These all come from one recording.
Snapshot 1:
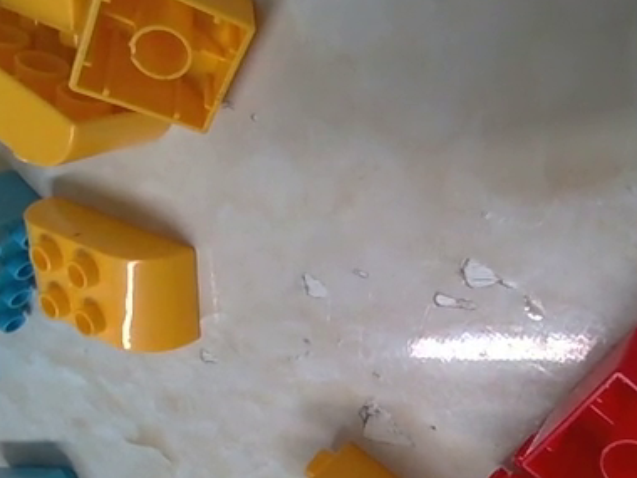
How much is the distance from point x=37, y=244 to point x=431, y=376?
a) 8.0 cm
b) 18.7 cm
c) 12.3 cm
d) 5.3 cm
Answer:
c
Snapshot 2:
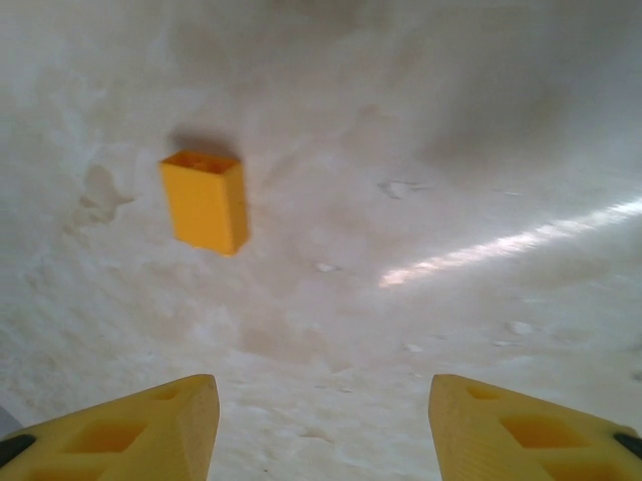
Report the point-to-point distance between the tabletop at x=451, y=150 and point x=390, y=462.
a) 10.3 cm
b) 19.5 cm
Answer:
b
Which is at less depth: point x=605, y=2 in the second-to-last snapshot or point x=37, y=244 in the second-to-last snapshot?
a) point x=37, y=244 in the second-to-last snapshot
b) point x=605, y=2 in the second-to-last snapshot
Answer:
b
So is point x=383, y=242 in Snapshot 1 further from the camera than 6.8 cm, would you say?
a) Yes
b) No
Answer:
a
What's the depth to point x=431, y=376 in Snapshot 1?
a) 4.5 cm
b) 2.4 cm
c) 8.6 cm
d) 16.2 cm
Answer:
d
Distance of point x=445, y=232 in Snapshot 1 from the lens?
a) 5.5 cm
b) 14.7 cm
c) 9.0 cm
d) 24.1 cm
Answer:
b
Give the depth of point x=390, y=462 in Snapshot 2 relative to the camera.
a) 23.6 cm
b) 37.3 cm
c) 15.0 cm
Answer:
a
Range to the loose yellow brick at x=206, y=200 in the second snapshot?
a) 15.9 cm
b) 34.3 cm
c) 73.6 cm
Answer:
a
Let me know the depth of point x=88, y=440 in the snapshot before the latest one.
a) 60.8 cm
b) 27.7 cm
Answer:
b
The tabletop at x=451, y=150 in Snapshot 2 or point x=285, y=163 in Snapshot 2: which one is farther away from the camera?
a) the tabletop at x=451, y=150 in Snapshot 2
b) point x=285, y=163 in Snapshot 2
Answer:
b
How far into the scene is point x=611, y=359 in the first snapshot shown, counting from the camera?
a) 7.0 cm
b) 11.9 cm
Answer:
b
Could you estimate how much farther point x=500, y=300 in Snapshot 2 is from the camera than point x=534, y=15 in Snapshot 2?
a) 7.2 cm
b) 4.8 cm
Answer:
b
